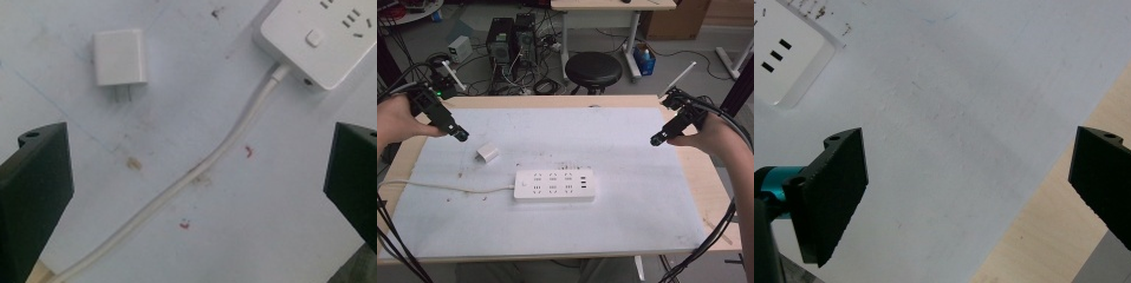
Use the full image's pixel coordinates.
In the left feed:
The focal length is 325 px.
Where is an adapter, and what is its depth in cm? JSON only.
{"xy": [120, 57], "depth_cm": 29.3}
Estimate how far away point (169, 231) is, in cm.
32.2
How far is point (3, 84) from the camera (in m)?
0.321
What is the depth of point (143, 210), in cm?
32.2
